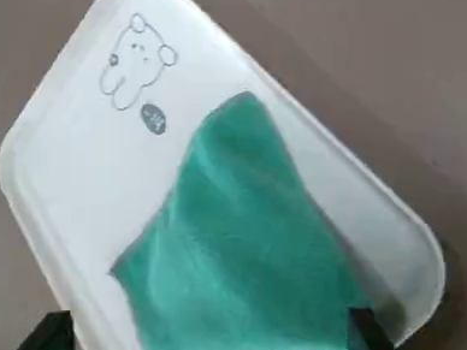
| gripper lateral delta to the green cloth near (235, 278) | Right 0.5 centimeters |
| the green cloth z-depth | 22.6 centimeters |
